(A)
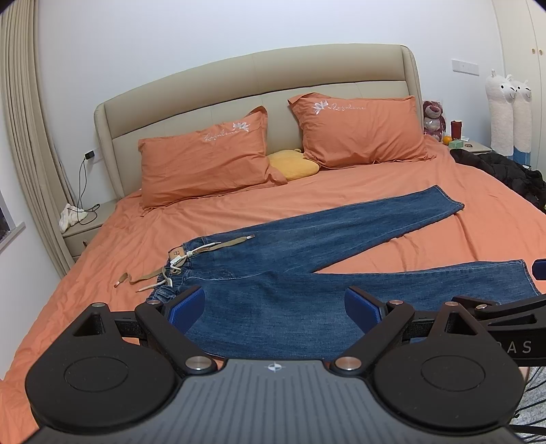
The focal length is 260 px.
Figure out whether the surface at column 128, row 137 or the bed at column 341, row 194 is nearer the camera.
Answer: the bed at column 341, row 194
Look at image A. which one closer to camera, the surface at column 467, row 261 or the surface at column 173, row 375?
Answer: the surface at column 173, row 375
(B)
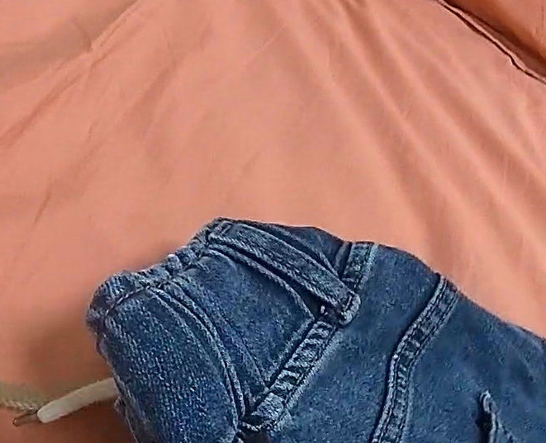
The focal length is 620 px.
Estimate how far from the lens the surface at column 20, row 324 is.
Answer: roughly 21 cm
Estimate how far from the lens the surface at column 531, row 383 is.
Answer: roughly 24 cm
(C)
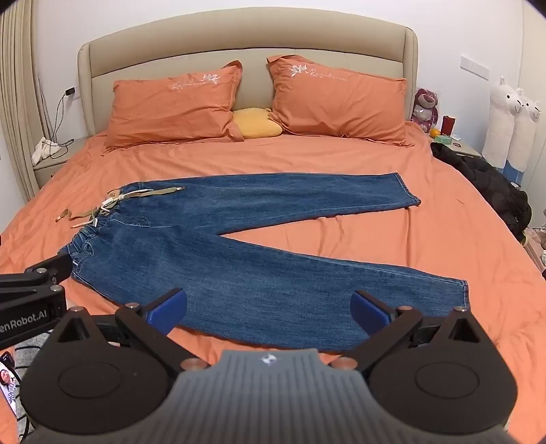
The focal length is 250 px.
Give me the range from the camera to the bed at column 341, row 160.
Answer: roughly 83 cm
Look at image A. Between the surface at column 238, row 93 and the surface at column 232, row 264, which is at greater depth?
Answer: the surface at column 238, row 93
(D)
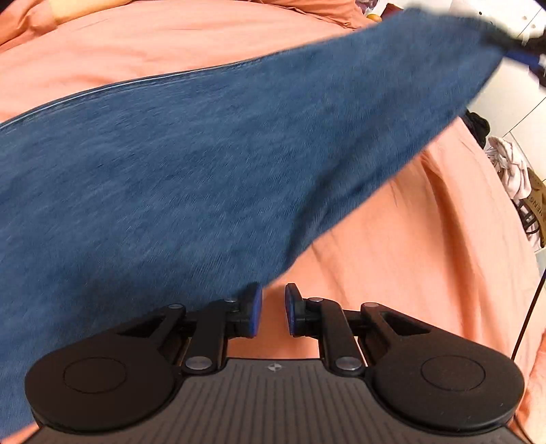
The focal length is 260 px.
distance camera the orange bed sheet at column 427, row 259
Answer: roughly 21 cm
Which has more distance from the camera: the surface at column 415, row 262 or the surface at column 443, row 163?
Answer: the surface at column 443, row 163
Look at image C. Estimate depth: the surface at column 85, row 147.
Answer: roughly 99 cm
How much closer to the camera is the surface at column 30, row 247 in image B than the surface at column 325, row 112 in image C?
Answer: 72 cm
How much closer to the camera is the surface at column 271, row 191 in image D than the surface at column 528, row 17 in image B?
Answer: 32 cm
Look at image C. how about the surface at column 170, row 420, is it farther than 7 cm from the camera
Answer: nope
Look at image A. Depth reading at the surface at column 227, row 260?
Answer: roughly 62 cm
